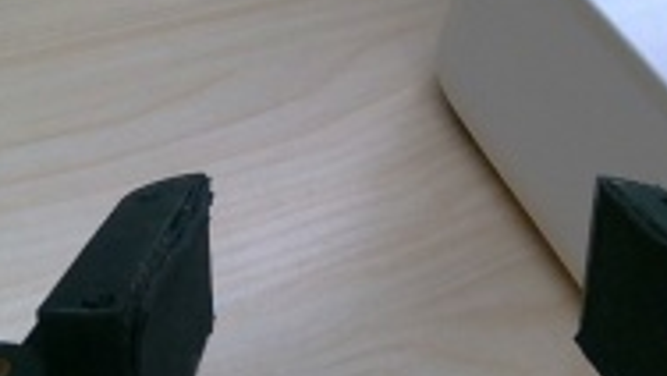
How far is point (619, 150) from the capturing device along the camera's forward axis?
20.5cm

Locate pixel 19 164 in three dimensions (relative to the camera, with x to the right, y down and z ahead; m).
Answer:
(-0.098, -0.007, 0.240)

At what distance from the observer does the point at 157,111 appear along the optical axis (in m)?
0.263

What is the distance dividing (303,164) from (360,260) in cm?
4.0

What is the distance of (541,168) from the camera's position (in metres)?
0.237

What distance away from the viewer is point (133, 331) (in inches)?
2.89

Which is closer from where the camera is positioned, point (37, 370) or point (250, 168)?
point (37, 370)

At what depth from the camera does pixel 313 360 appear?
0.220 metres

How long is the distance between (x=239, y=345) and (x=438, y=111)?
0.395 feet

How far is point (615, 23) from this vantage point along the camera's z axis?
195 mm

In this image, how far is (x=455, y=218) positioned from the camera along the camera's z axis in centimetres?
25.9

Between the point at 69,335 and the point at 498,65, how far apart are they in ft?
0.636

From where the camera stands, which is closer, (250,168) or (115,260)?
(115,260)

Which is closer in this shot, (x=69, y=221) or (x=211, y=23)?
(x=69, y=221)

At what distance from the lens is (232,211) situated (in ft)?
0.802

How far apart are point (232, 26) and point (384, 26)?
61mm

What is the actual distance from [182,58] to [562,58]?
13.5 cm

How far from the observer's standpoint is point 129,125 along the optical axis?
0.842ft

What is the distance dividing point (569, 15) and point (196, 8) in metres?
0.147

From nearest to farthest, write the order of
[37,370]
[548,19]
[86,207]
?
[37,370] < [548,19] < [86,207]

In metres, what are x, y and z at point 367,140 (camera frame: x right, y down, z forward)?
(0.012, -0.017, 0.273)

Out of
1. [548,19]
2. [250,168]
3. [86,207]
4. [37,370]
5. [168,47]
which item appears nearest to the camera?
[37,370]

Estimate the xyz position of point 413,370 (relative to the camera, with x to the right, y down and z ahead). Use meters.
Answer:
(0.023, 0.053, 0.224)
